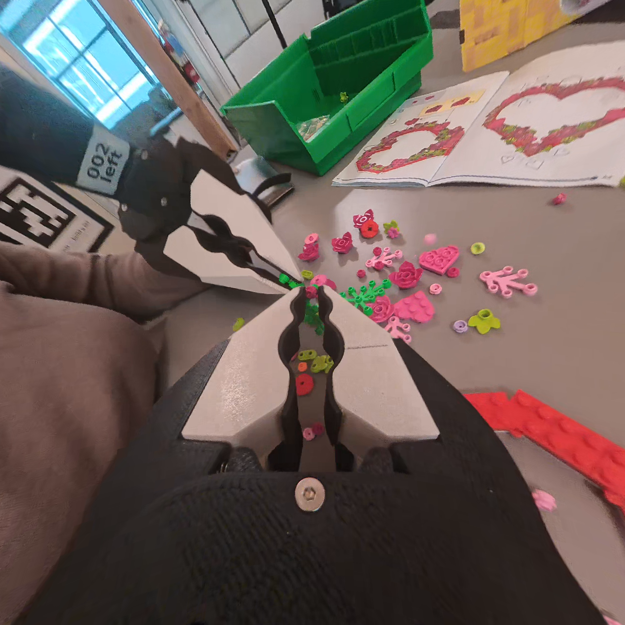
Between the spot at pixel (381, 159) and the spot at pixel (430, 457), which is further from where the shot was taken?
=> The more distant is the spot at pixel (381, 159).
Depth of the spot at pixel (459, 386) from the viewer? Roughly is fine.
=> Approximately 14 cm.
Tell me the distance between the camera and the spot at pixel (250, 202). Roughly is fine.
=> 16 cm or so.
How far from the camera would you say the spot at pixel (394, 451) is? Roughly is fine.
=> 6 cm or so.
